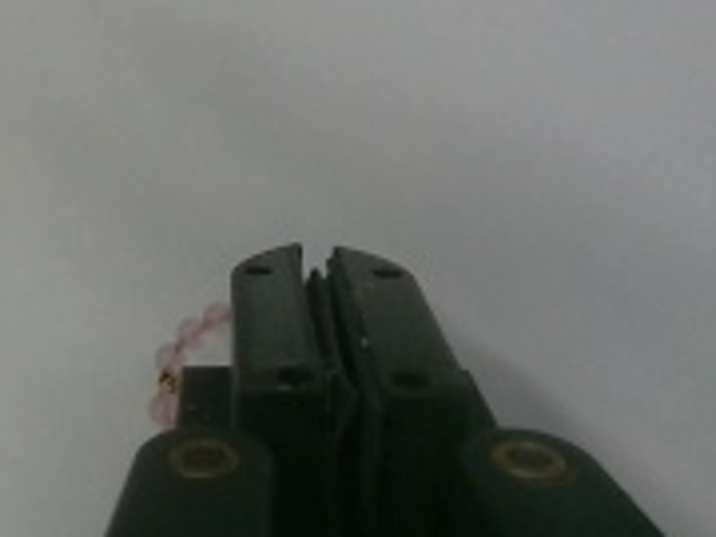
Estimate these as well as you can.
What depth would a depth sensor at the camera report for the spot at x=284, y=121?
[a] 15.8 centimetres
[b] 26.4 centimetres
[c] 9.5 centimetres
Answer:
[a]
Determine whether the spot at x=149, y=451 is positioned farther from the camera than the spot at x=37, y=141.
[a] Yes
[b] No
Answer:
[b]
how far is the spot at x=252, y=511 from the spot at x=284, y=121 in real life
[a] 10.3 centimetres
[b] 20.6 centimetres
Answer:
[a]
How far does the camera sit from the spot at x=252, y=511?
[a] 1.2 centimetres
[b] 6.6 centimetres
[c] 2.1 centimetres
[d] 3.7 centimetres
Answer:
[b]
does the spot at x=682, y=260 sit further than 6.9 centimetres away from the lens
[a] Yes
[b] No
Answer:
[a]
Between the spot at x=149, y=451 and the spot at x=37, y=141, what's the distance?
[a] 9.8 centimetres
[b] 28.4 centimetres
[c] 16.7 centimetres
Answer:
[a]
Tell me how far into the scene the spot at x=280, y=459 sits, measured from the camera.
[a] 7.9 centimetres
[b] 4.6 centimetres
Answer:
[a]
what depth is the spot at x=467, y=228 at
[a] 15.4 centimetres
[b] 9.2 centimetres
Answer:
[a]
